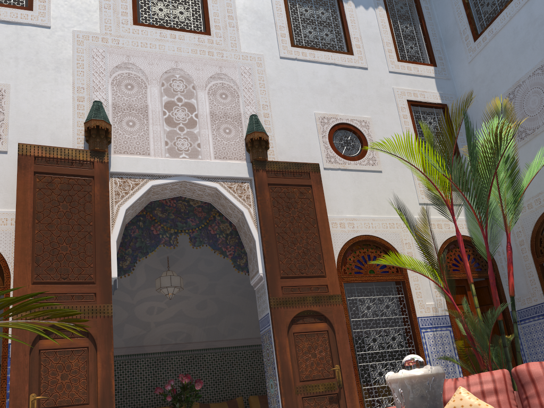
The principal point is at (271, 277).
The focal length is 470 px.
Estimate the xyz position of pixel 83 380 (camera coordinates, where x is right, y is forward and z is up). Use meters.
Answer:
(-1.15, 2.85, -0.63)

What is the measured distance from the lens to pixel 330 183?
3.93m

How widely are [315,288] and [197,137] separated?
1514 mm

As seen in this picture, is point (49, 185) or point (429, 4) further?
point (429, 4)

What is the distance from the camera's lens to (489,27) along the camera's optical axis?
4306mm

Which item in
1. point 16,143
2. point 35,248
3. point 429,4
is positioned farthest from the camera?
point 429,4

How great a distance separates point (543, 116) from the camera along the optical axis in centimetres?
380

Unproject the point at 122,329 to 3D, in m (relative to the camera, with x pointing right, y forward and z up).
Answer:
(-1.70, 5.30, -0.59)

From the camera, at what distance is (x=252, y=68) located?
4043 millimetres

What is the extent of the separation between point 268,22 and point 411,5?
1.92m

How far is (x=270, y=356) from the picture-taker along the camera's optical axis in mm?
3411

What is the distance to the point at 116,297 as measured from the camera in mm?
5387

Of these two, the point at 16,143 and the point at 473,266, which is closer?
the point at 16,143

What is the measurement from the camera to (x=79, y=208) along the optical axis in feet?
10.3

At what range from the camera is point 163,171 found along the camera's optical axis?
3485 mm

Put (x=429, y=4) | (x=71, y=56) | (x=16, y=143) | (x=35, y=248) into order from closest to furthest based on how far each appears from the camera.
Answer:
(x=35, y=248), (x=16, y=143), (x=71, y=56), (x=429, y=4)

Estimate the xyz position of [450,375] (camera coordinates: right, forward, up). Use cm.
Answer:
(142, 370, -78)

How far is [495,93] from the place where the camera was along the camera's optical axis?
14.0 feet

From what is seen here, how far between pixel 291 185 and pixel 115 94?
1.52 metres

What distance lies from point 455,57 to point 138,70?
125 inches

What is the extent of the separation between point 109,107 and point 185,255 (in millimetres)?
2484

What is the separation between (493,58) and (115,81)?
11.0 ft
